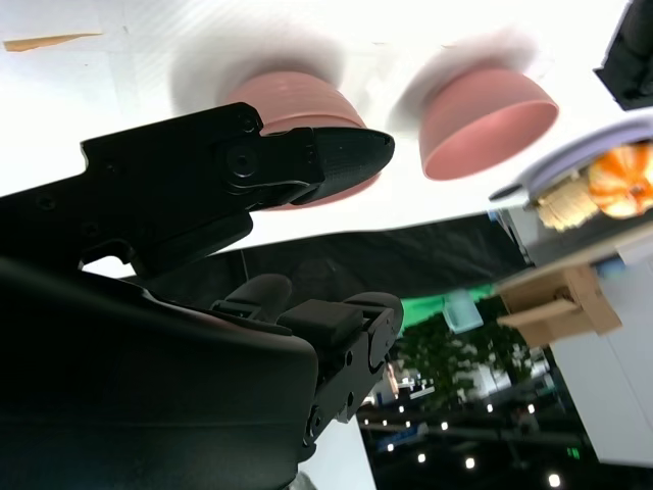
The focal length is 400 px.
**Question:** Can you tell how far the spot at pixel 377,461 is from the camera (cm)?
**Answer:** Maybe 472.2 cm.

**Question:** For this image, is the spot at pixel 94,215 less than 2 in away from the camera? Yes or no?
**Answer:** No.

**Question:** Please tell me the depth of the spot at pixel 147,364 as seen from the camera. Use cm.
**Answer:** Its depth is about 6.1 cm.

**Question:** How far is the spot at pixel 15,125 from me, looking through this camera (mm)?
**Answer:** About 236 mm.

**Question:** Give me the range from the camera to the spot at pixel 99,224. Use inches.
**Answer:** 2.8 in, roughly.

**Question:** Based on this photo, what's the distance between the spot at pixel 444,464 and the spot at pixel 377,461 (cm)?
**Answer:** approx 77.3 cm

